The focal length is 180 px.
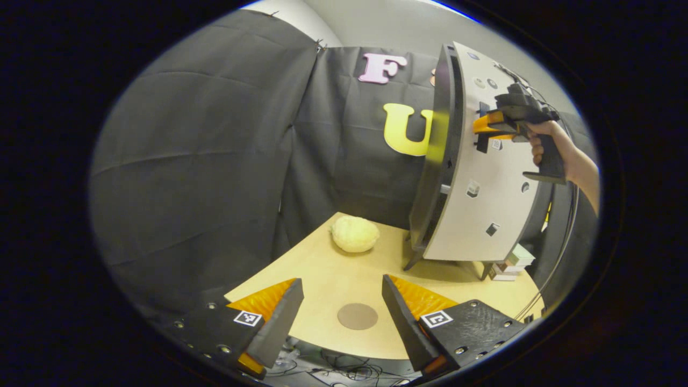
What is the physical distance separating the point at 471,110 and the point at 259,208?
1.001 meters

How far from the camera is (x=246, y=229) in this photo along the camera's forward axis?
793 millimetres

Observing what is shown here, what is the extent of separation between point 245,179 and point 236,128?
28.6 cm

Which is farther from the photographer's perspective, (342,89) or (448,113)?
(342,89)

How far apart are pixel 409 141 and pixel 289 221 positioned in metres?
0.878

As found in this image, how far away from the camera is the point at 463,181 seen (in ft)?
1.164

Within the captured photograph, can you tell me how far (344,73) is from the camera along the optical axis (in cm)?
79.2

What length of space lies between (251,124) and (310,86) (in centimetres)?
46.3

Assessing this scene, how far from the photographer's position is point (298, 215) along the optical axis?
103.8 centimetres

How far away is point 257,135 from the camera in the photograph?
2.322ft

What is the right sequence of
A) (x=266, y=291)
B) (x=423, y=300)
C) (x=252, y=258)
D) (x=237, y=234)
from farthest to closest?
(x=252, y=258)
(x=237, y=234)
(x=266, y=291)
(x=423, y=300)

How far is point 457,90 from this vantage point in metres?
0.312

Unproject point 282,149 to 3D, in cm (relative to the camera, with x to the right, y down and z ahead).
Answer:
(-32.9, -29.0, 86.4)

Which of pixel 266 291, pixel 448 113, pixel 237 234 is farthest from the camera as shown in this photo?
pixel 237 234

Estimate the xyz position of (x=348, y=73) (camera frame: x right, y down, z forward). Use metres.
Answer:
(0.032, -0.851, 0.787)

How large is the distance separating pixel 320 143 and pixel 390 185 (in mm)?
456

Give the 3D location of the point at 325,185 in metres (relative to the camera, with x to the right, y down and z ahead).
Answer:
(-0.098, -0.073, 0.963)

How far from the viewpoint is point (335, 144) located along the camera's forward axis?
35.21 inches

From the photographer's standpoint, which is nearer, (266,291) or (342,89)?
(266,291)

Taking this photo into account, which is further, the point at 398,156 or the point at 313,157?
the point at 313,157

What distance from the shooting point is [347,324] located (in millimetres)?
303

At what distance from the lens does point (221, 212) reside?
25.69 inches

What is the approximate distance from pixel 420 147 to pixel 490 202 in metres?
0.515
